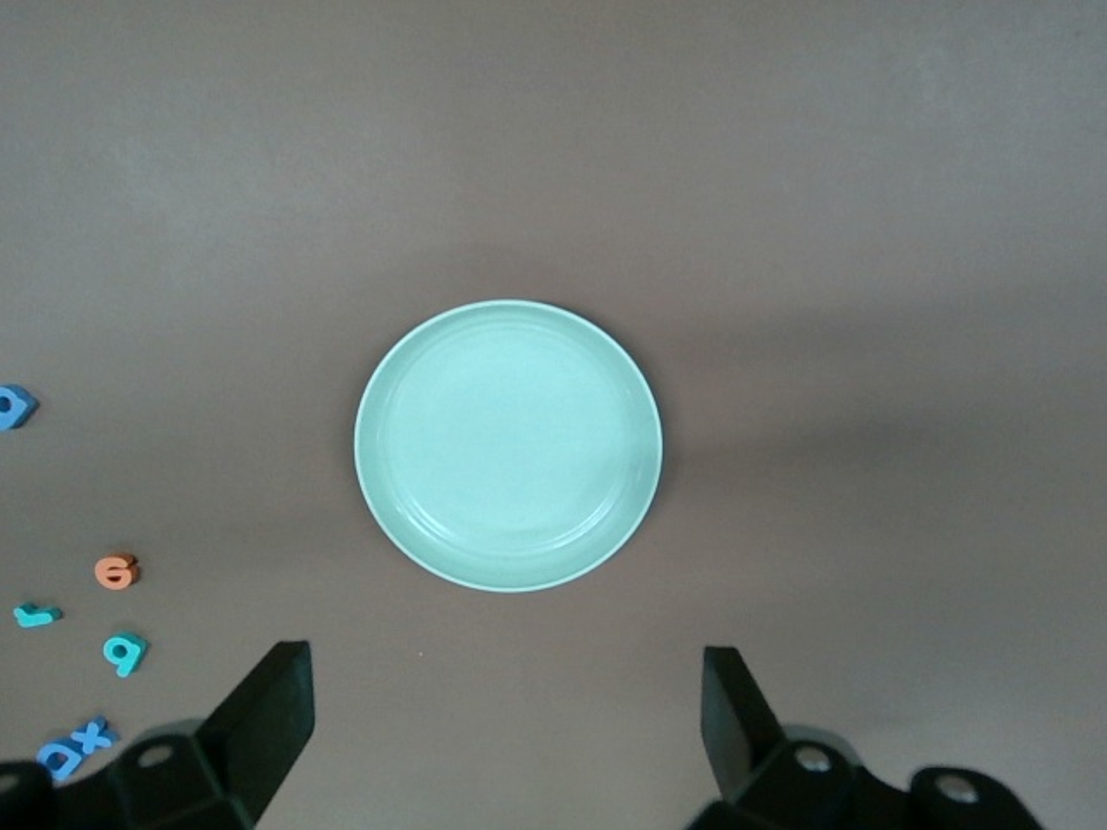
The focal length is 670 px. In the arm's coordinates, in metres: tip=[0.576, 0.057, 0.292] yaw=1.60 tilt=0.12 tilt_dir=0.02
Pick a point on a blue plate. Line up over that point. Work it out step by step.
Blue plate: pixel (509, 427)
Where the gripper would land: (536, 404)
Offset right in the picture ≈ -0.018 m
Offset up in the picture ≈ -0.015 m
Picture right, in the arm's axes = (cos(yaw), sin(yaw)) = (cos(1.60), sin(1.60)) = (-0.029, 1.000)
Picture up, in the arm's axes = (-sin(yaw), cos(yaw)) = (-1.000, -0.029)
Move = offset right * picture right + offset up * picture up = -0.018 * (-0.029, 1.000) + (-0.015) * (-1.000, -0.029) = (0.016, -0.018) m
New position = tip + move = (0.576, 0.057) + (0.016, -0.018) = (0.592, 0.039) m
Length of the move = sqrt(0.016^2 + (-0.018)^2) = 0.024 m
Already lined up (within 0.02 m)? 0.024 >= 0.02, so no
